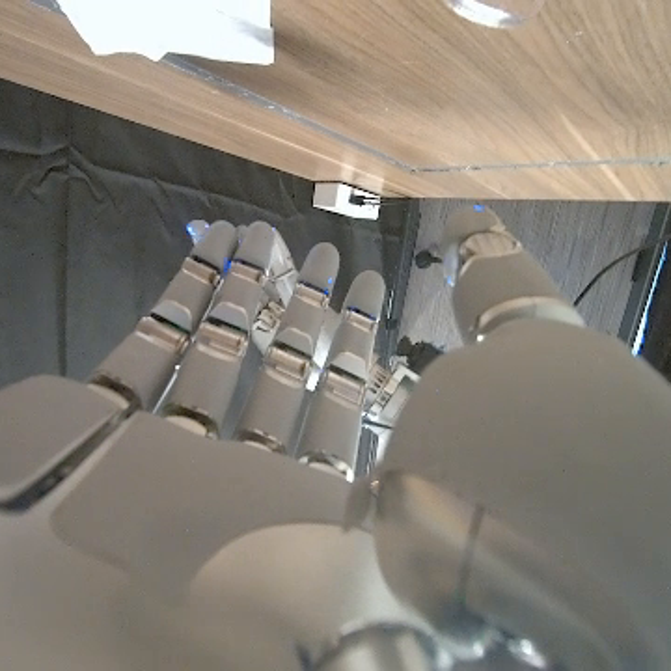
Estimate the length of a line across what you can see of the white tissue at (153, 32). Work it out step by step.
Real span ≈ 13.8 cm
Edges: (79, 32), (271, 32)
Span in the image = 271 - 79 = 192 px
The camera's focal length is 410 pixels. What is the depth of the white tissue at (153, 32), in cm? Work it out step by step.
Distance from the camera = focal length · real span / span in the image = 410 · 13.8 / 192 = 29.5 cm
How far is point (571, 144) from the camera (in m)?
0.429
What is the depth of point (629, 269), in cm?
152.7
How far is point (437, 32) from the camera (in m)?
0.271
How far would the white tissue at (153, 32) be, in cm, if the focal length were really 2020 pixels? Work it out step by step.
Distance from the camera = focal length · real span / span in the image = 2020 · 13.8 / 192 = 145.2 cm
